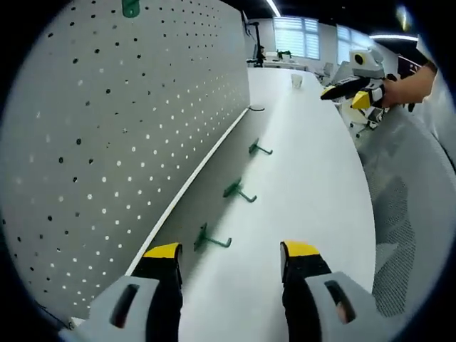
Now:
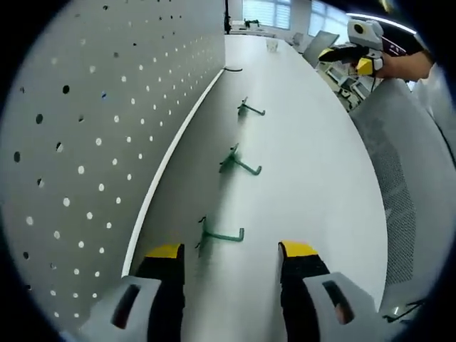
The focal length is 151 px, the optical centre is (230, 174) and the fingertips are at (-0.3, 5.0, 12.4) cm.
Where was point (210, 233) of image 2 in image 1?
[206, 237]
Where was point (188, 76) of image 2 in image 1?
[211, 119]
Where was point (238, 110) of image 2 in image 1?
[249, 150]
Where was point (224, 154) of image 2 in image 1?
[229, 183]
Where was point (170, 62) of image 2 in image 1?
[195, 107]
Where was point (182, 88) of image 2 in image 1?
[205, 130]
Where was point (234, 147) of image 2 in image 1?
[237, 179]
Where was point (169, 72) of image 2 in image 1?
[194, 118]
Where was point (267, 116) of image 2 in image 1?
[275, 154]
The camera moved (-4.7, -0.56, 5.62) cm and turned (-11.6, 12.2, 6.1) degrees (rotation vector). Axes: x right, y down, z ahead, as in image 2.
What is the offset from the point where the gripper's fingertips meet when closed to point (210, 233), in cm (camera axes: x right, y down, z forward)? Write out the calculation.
Match in image 1: (206, 237)
Lens distortion: small
Corrected for the turn = (206, 237) rotated by (11.6, -12.2, -6.1) degrees = (179, 210)
Parallax in x = 179 - 210 = -31 px
Pixels from centre = 179 - 230 = -51 px
Depth = (focal length * move right - pixels from centre * move ahead) / parallax = (151 * (-4.7) - (-51) * 5.62) / (-31) = (-709.7 - (-286.62)) / (-31) = -423.08 / (-31) = 13.6 cm
Right of the camera ~ -1.9 cm
Down from the camera ~ 5.7 cm
From the fingertips = (right, down, depth) - fingertips = (-1.9, 5.7, 13.6) - (-0.3, 5.0, 12.4) = (-1.6, 0.7, 1.2) cm
Would closing now pinch that exact spot? maybe
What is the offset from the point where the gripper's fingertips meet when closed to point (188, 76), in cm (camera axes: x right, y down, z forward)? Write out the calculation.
Match in image 1: (211, 119)
Lens distortion: too large to triangulate
Depth by eye ~ 19.7 cm
Right of the camera ~ -6.6 cm
Down from the camera ~ -15.5 cm
From the fingertips = (right, down, depth) - fingertips = (-6.6, -15.5, 19.7) - (-0.3, 5.0, 12.4) = (-6.3, -20.5, 7.3) cm
Would closing now pinch that exact spot? no
